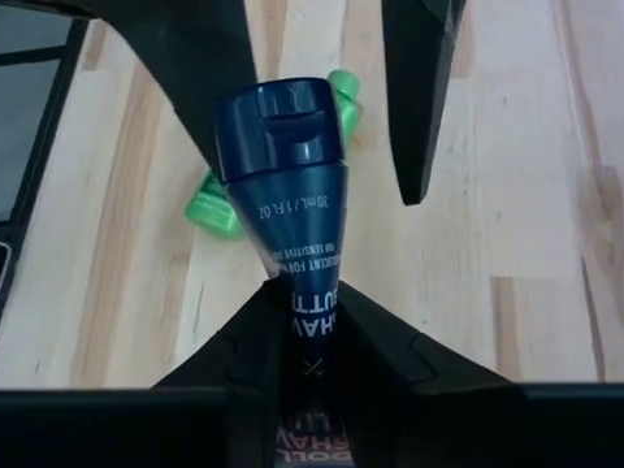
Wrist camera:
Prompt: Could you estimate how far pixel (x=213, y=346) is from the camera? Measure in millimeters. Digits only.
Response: 71

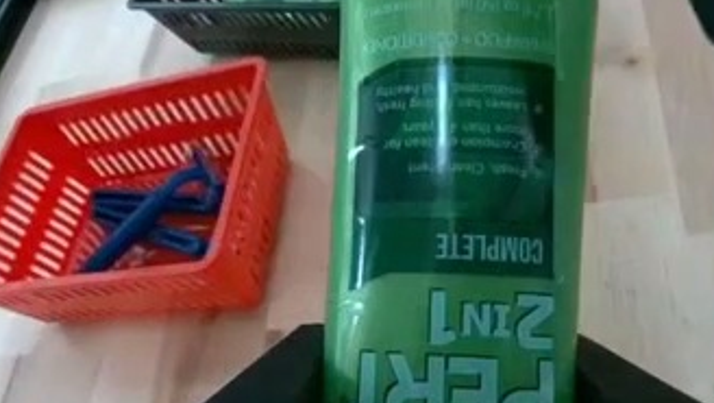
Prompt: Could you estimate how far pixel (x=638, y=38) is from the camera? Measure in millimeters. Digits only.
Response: 323

